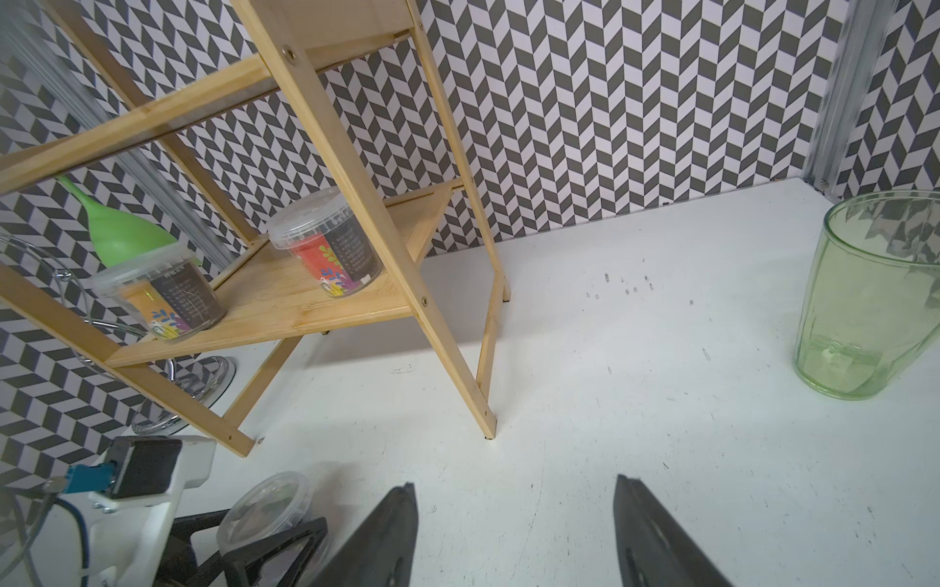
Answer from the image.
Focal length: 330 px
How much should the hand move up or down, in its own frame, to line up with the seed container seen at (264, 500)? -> 180 millimeters down
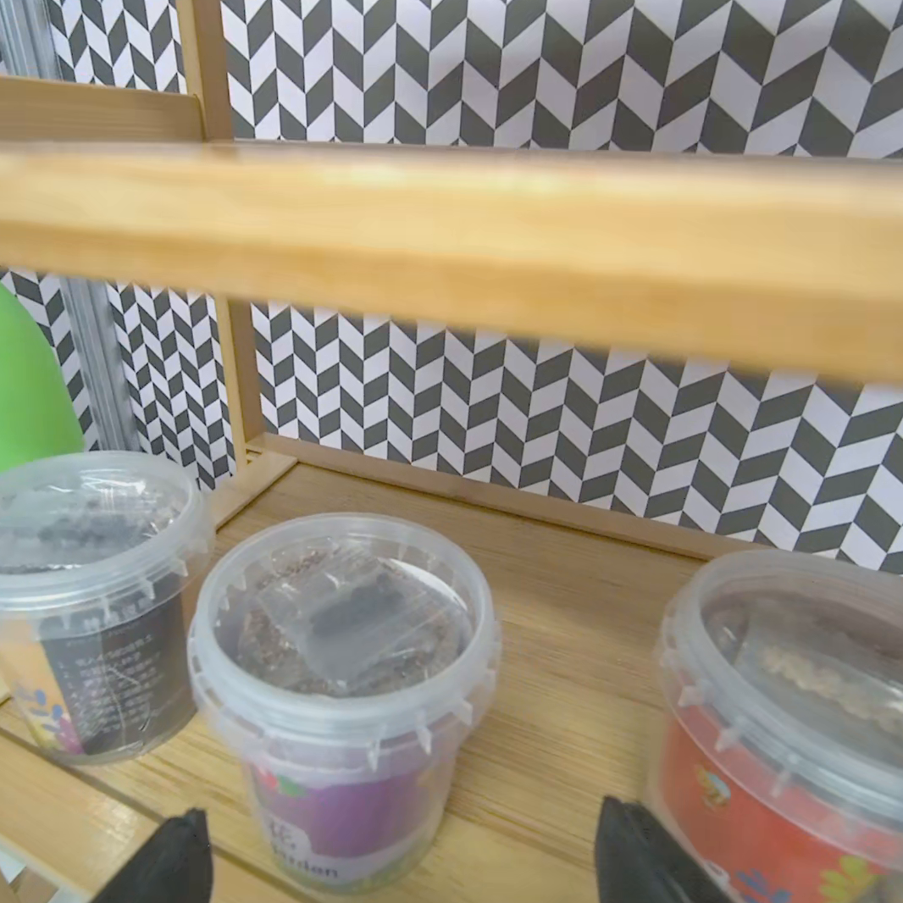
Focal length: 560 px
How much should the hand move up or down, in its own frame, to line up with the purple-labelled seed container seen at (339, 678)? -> 5 millimeters up
